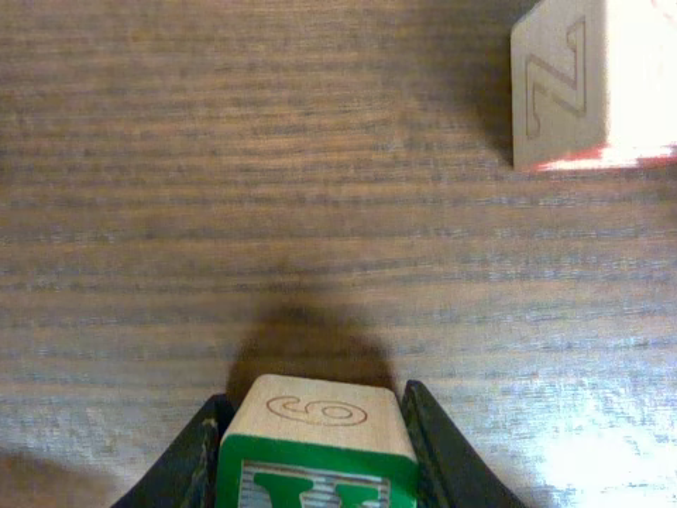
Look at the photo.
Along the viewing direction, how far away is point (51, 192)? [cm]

around 9.4 cm

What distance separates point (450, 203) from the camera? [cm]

around 10.4 cm

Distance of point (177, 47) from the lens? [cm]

around 9.6 cm

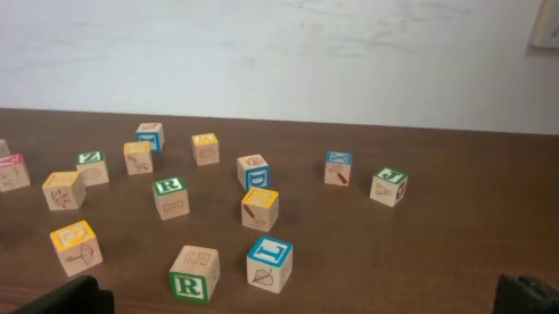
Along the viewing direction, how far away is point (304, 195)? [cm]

around 43.8 cm

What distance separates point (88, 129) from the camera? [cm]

around 58.7 cm

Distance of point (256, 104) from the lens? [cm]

around 62.3 cm

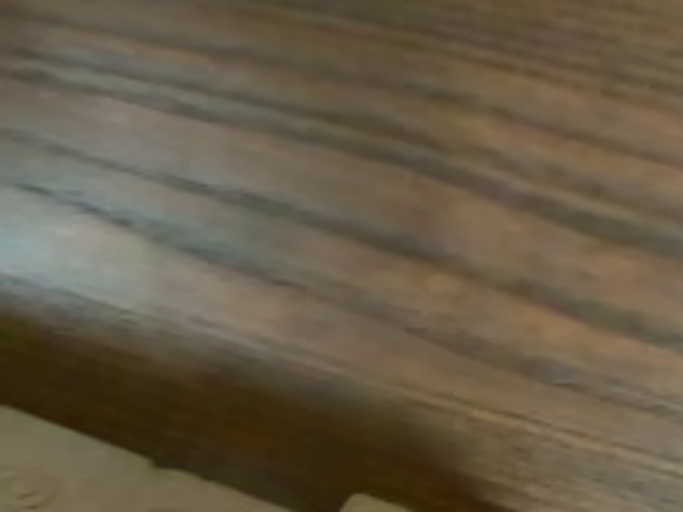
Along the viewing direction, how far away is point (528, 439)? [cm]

around 13.4 cm

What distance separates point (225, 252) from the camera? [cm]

around 14.2 cm

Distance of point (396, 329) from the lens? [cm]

around 13.6 cm

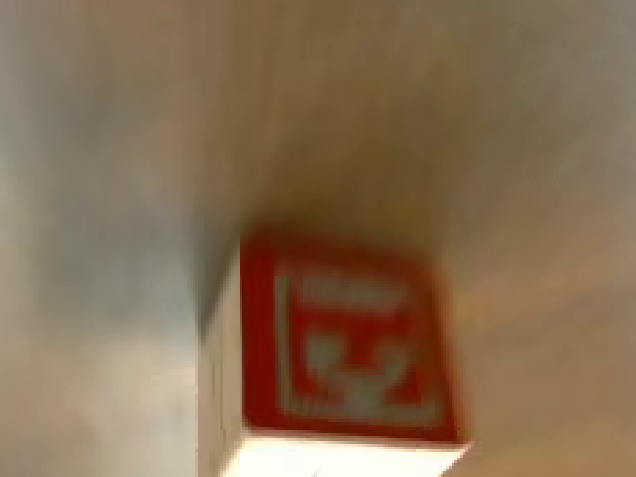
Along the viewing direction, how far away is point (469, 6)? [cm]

around 9.4 cm

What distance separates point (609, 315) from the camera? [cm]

around 14.2 cm

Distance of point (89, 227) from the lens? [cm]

around 11.9 cm

